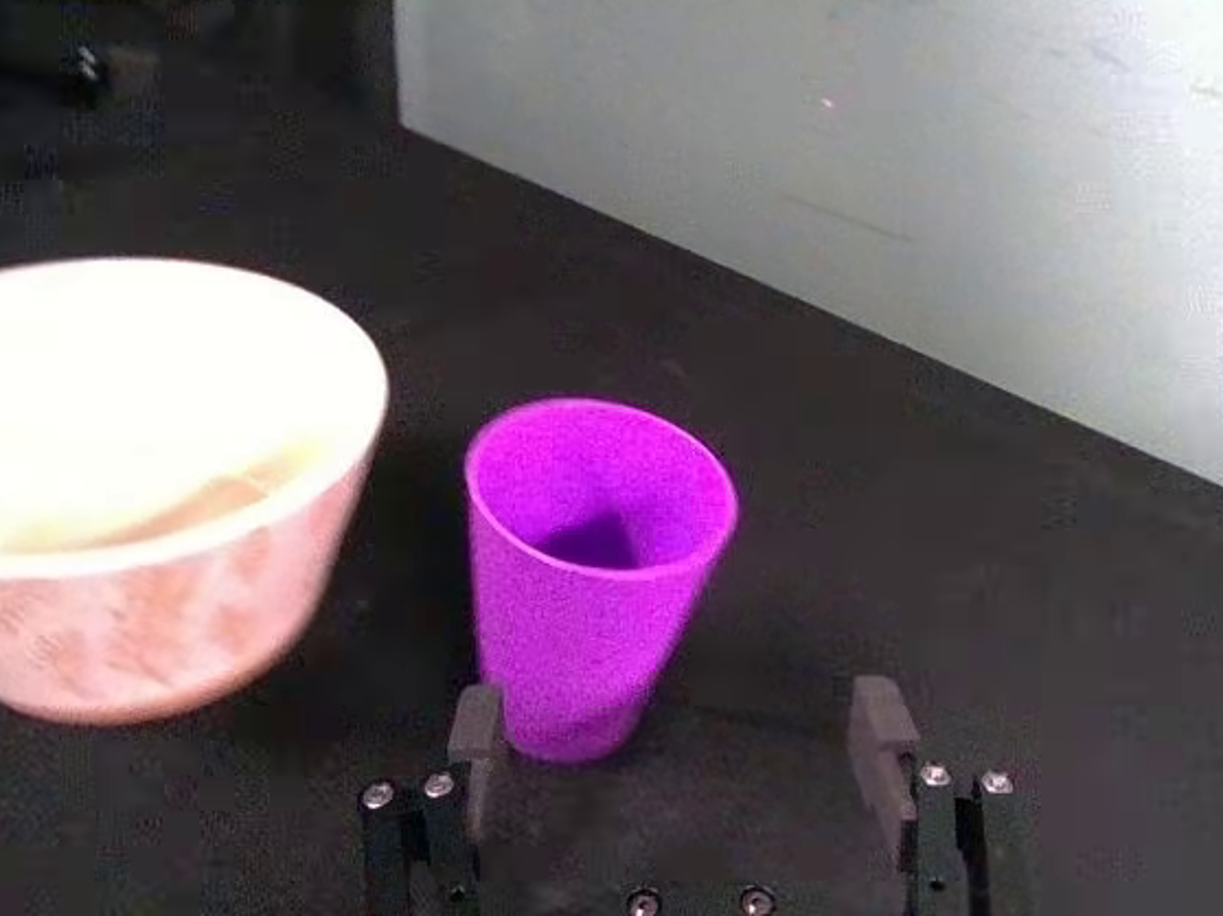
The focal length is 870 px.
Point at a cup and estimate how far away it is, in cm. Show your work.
Pixel: (603, 509)
Edges: (596, 401), (618, 747)
Span in pixels = √((618 − 596)² + (747 − 401)²) = 347 px
Physical span ≈ 10.0 cm
Depth = focal length × physical span / span in pixels = 870 × 10.0 / 347 = 25.1 cm
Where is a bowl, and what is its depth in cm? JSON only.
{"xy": [150, 432], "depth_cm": 27.5}
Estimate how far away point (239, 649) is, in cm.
21.1
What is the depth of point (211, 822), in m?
0.215
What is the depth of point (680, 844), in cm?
23.2
